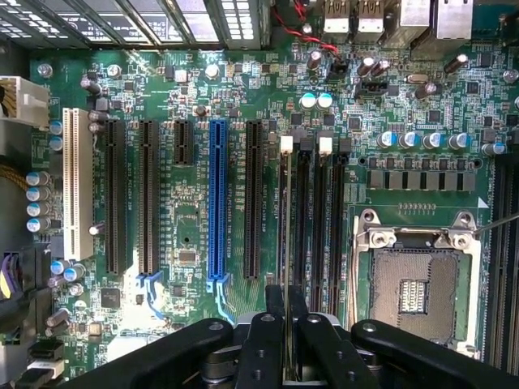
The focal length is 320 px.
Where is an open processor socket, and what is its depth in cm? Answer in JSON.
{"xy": [413, 284], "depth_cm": 18.7}
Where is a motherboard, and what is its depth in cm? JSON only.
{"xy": [203, 220], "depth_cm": 19.2}
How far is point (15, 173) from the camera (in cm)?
18.4
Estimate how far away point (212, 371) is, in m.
0.094
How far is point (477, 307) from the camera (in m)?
0.188
